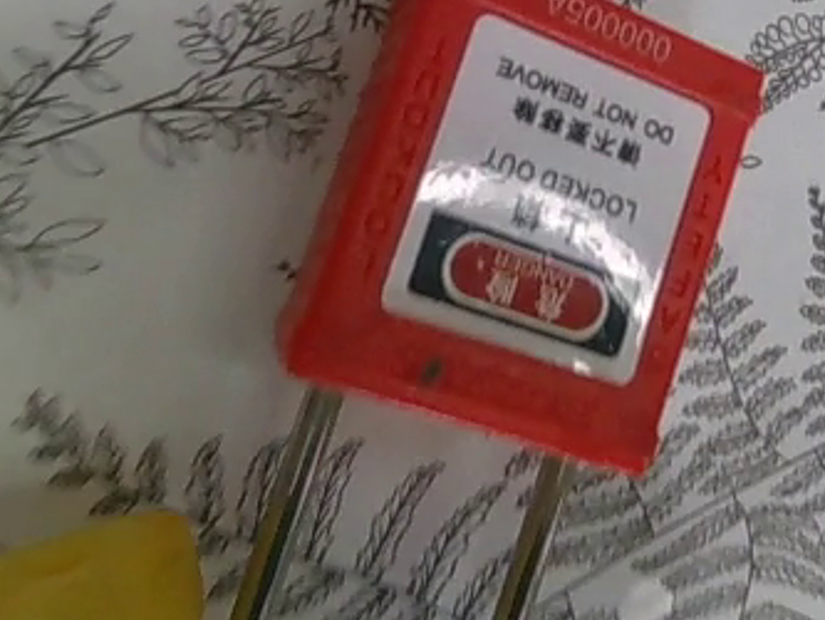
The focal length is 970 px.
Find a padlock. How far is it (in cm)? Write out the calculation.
Location: (511, 254)
Endpoints: (279, 325), (649, 460)
Span in pixels = √((649 - 279)² + (460 - 325)²) = 394 px
Real span ≈ 4.1 cm
Distance = focal length × real span / span in pixels = 970 × 4.1 / 394 = 10.1 cm
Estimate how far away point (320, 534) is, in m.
0.107
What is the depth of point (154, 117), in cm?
10.2
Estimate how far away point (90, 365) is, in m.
0.099
